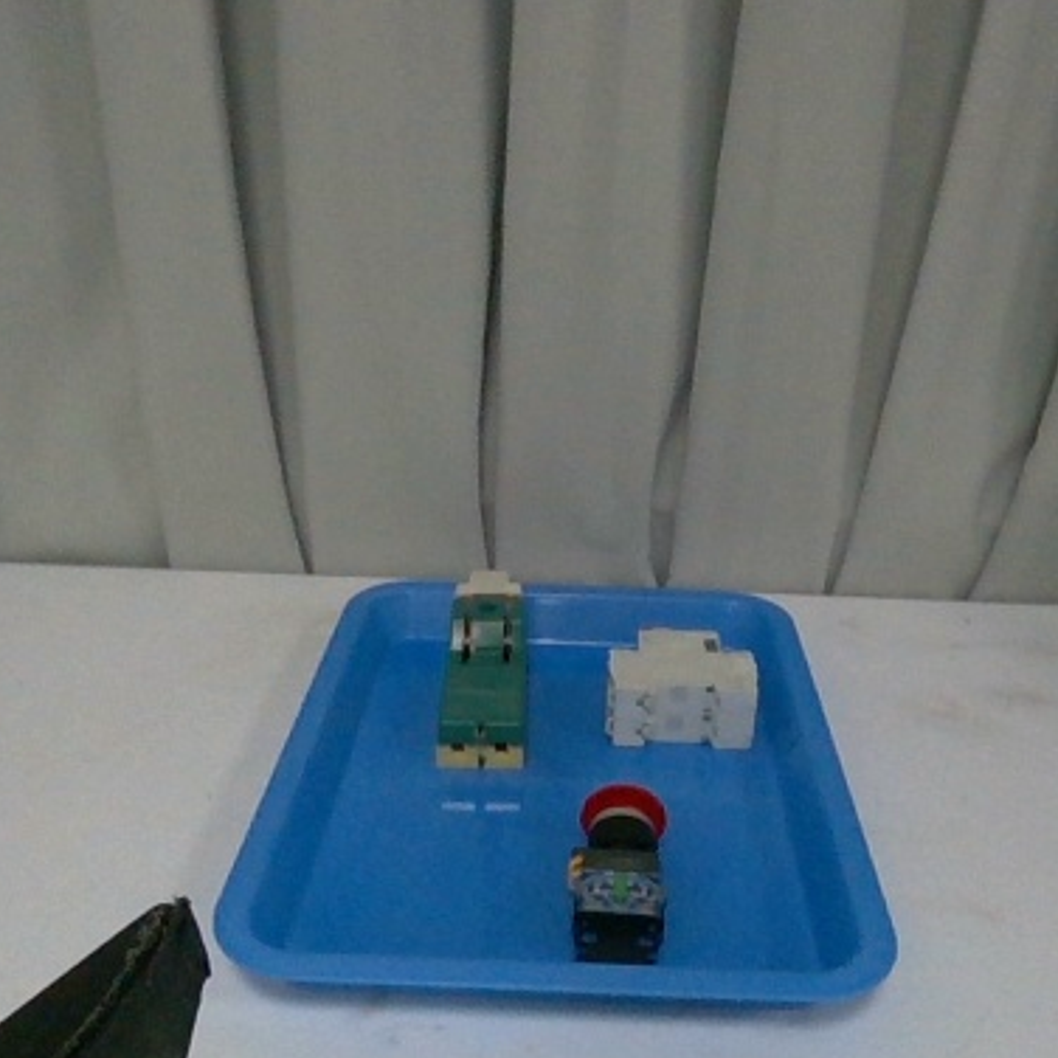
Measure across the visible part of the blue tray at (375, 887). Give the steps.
True size ≈ 25.8 cm
Opposite edges: (275, 775), (854, 803)
Size in the image = √((854 − 275)² + (803 − 775)²) = 580 px
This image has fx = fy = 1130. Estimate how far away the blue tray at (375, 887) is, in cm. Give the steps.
Distance = focal length × true size ÷ size in the image = 1130 × 25.8 ÷ 580 = 50.3 cm
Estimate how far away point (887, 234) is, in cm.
61.8
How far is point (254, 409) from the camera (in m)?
0.69
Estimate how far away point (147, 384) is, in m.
0.68
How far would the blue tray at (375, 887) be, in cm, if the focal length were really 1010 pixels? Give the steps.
Distance = focal length × true size ÷ size in the image = 1010 × 25.8 ÷ 580 = 44.9 cm
